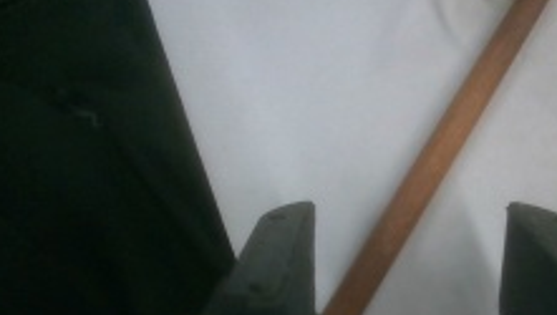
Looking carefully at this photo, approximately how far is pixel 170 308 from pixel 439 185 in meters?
0.085

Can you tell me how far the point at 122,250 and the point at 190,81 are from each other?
0.060 meters

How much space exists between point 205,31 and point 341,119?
0.128 ft

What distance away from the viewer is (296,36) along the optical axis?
0.436ft

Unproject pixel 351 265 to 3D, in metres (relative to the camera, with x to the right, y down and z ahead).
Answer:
(0.016, 0.024, 0.121)

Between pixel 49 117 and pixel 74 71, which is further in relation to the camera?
pixel 74 71

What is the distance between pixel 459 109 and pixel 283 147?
41mm

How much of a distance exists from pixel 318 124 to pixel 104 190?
0.085 meters

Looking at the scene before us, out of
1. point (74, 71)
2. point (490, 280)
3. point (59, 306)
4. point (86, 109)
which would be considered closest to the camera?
point (490, 280)

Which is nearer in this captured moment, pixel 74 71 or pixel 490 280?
pixel 490 280

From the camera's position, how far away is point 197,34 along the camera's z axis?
0.451 ft

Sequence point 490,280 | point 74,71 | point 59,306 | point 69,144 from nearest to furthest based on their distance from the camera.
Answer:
point 490,280 < point 59,306 < point 69,144 < point 74,71

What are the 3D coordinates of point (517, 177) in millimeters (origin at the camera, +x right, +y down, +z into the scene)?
(54, 4, 118)

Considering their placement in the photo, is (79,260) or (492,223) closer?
(492,223)

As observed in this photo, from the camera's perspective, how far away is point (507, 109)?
0.121m

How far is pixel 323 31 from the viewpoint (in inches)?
5.20

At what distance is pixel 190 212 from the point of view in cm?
17.9

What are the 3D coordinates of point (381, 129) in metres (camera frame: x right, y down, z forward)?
(0.024, -0.006, 0.125)

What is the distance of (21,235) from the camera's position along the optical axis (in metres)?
0.156

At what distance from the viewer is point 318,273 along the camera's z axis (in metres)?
0.122

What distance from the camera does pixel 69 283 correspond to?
6.11 inches

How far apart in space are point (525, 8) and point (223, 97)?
74 mm

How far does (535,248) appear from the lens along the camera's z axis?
0.258 feet
